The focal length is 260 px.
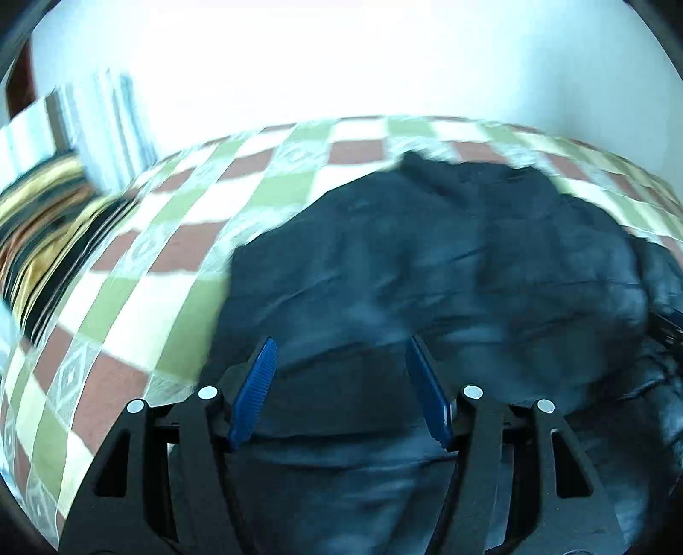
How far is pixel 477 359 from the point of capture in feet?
0.442

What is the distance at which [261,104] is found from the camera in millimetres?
565

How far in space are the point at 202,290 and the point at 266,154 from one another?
0.318 meters

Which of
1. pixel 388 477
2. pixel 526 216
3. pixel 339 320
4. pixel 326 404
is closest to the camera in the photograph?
pixel 388 477

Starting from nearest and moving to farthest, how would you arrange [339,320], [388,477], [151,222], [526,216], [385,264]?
[388,477], [339,320], [385,264], [526,216], [151,222]

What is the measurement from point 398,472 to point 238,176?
44.3 cm

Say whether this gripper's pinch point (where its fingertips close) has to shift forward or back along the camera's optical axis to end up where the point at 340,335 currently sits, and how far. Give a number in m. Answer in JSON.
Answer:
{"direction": "forward", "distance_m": 0.024}

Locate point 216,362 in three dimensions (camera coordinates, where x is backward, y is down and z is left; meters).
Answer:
(-0.149, 0.056, 0.081)

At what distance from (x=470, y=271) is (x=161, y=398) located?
0.257 m

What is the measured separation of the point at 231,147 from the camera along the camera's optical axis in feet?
1.688

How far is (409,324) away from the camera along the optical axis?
15.7 cm

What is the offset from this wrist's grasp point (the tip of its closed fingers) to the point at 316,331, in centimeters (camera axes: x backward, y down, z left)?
(-2.5, -0.1, 1.5)

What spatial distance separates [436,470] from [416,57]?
27.19 inches

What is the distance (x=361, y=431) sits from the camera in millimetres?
112

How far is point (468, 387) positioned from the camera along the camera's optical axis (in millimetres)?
73

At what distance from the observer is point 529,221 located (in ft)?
0.697

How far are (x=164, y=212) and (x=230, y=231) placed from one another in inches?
7.70

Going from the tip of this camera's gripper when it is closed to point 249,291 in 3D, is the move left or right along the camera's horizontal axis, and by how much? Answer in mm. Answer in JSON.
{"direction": "left", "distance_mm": 66}

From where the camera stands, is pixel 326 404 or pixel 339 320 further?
pixel 339 320

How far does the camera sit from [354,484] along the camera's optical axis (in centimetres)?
9.2

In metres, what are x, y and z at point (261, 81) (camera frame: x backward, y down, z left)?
(-0.517, -0.500, 0.208)

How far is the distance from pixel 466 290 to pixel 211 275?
0.228m

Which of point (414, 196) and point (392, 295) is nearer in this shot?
point (392, 295)

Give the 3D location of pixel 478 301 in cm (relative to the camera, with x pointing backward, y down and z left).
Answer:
(-16.4, 1.8, -9.3)

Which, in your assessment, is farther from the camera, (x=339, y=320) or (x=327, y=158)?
(x=327, y=158)

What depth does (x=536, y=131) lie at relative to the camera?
434mm

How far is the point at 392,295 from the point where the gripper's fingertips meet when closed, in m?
0.059
